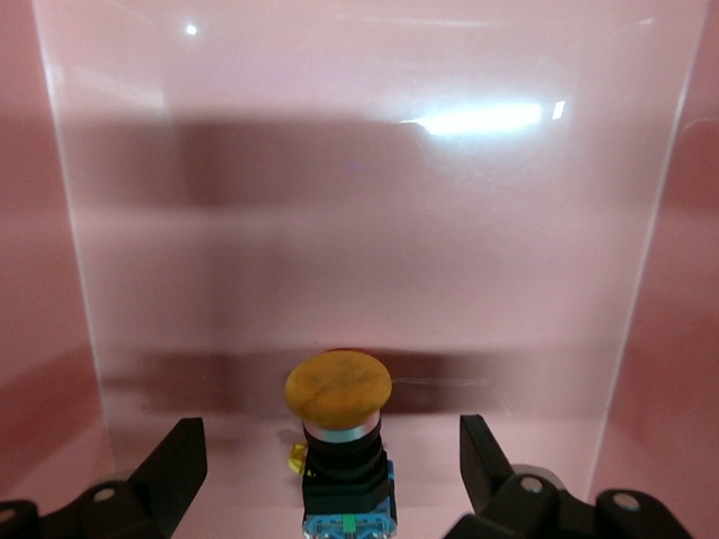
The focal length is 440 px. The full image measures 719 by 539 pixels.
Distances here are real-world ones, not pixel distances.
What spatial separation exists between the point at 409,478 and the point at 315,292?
0.318 feet

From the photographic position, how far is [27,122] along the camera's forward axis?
5.86 inches

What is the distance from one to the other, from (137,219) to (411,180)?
103 millimetres

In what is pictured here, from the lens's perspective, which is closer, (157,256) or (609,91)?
(609,91)

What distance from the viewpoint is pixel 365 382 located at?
0.534 ft

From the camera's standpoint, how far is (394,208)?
15.9cm

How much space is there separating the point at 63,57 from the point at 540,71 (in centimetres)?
16.1

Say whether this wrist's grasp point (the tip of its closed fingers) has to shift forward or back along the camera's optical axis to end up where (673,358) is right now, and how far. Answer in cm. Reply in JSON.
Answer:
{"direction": "back", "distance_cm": 2.1}

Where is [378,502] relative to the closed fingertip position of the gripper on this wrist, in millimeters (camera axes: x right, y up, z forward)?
(17, -28, 1)

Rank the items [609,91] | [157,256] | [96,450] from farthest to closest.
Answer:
[96,450] → [157,256] → [609,91]

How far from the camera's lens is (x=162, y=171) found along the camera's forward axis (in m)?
0.156

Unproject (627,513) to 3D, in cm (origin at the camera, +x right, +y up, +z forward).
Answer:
(5.8, -5.3, 9.4)

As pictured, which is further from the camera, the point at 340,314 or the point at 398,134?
the point at 340,314

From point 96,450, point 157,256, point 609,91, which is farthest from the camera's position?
point 96,450

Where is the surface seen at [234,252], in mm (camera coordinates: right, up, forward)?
(-48, 7, 165)

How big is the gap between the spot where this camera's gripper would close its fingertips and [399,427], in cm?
3.5

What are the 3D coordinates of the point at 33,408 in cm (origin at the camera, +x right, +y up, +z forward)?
(-12.2, -5.1, 16.0)

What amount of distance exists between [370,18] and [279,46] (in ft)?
0.103

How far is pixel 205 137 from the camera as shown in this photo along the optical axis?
0.153 metres

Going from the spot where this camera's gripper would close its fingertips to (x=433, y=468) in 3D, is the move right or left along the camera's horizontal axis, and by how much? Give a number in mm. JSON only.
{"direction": "right", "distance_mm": 42}

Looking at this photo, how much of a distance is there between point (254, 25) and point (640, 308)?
169 mm

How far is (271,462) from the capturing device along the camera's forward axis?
7.58 inches

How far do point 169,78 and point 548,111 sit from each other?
0.130 m

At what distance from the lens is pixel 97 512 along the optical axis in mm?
99

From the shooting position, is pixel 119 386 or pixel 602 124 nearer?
pixel 602 124

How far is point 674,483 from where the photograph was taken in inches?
5.61

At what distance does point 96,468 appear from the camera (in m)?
0.193
